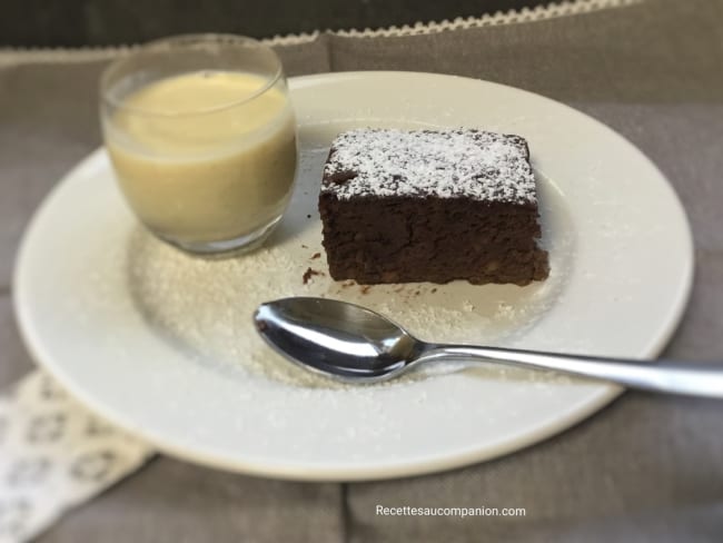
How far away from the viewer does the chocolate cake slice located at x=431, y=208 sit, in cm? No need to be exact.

Around 35 cm

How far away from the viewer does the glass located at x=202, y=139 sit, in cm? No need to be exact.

Around 34 cm

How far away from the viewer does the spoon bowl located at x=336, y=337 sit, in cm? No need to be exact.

Around 33 cm

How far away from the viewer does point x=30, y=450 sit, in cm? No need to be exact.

Around 31 cm

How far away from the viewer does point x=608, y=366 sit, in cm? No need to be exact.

Around 30 cm

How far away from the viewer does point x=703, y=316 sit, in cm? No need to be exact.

Around 34 cm

